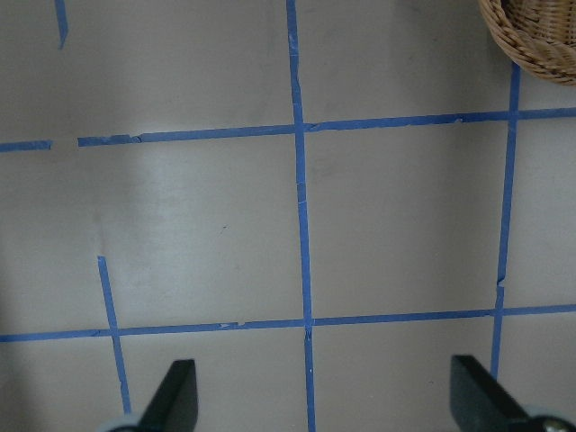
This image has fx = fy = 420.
> Compute the distance between the fingertips and the basket seen at (535, 31).
17.1 inches
